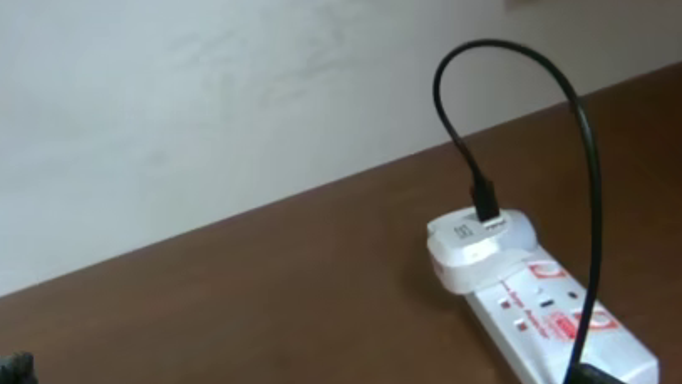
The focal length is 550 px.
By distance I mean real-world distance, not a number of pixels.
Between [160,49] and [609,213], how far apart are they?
17.65 inches

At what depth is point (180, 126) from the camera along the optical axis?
586 millimetres

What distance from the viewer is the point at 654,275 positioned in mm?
389

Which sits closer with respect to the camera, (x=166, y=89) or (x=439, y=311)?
(x=439, y=311)

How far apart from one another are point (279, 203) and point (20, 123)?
0.960 feet

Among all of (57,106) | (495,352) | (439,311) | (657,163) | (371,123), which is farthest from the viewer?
(371,123)

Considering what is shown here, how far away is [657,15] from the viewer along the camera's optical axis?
0.658m

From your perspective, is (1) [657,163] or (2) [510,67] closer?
(1) [657,163]

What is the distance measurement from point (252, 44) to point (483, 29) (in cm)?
25.8

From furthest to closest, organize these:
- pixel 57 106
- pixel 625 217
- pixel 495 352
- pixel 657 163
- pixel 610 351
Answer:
pixel 57 106 → pixel 657 163 → pixel 625 217 → pixel 495 352 → pixel 610 351

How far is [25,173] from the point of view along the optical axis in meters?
0.569

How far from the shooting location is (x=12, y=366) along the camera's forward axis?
83mm

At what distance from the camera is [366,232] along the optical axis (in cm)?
53.7

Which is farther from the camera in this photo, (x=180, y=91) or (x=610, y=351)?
(x=180, y=91)

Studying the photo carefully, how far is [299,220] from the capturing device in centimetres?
59.4

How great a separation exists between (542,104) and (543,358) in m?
0.429

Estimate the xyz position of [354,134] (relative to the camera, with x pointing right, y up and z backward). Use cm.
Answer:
(1.4, 6.6, -63.5)

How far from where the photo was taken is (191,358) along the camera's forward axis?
0.435 m

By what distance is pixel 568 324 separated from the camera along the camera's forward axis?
334mm

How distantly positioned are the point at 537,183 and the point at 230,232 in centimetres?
32.6

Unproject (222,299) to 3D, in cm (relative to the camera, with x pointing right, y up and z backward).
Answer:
(-11.0, -9.9, -49.7)

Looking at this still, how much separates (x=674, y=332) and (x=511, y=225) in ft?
0.367

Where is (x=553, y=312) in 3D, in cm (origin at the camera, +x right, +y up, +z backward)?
(13.0, -7.4, -34.5)
